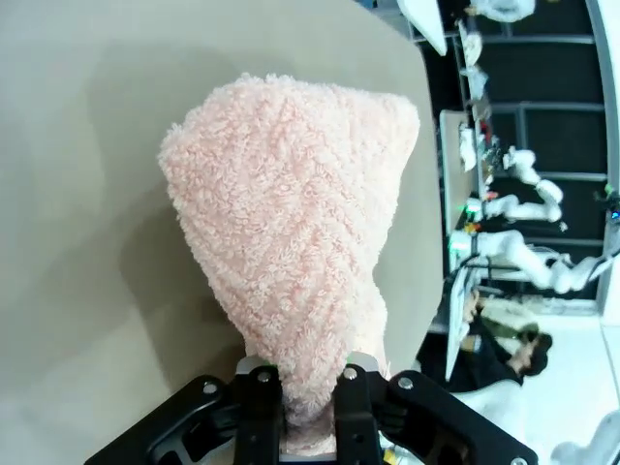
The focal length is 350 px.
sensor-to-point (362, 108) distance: 11.3 centimetres
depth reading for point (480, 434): 7.6 centimetres
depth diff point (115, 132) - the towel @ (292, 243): 3.8 centimetres
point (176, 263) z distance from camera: 17.3 centimetres
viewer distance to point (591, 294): 354.7 centimetres
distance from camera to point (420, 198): 60.2 centimetres
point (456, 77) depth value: 350.6 centimetres
